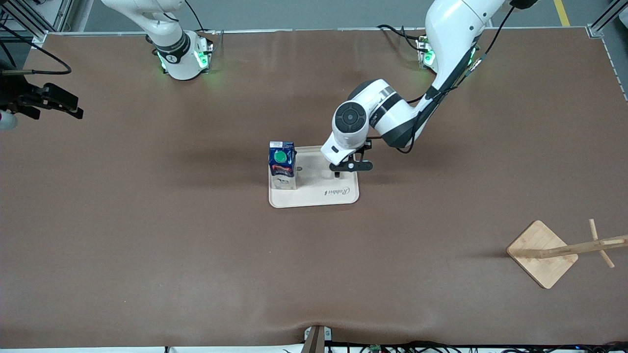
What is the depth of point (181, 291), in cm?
100.4
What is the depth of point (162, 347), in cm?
94.3
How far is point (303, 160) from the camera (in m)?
1.156
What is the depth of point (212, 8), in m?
2.455
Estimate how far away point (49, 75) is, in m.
1.304
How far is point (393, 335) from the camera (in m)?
0.943
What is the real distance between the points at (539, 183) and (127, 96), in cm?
154.5
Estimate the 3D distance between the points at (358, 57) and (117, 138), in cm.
97.1
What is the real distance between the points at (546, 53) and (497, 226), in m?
0.786
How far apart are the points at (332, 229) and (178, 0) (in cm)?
84.4
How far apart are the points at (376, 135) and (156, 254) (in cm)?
85.4
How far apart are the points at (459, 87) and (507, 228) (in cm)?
55.1
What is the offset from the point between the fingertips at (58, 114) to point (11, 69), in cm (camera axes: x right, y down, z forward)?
3.0, -4.9, -13.4
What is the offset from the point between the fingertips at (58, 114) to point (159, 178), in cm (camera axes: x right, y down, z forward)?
-1.6, 13.3, 47.3
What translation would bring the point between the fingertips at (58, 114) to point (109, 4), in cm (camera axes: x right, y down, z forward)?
-8.0, -38.7, 29.5
